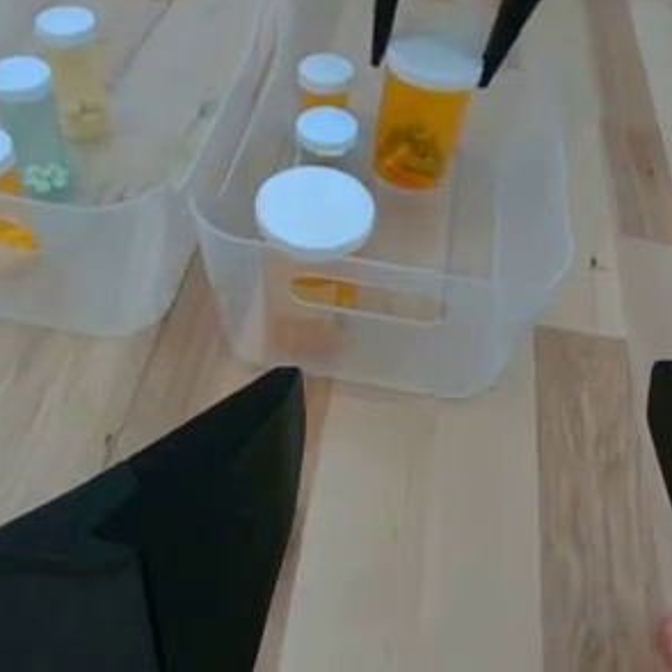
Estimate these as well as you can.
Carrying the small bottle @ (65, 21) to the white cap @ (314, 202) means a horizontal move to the right in the frame.
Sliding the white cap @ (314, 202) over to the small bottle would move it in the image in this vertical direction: up.
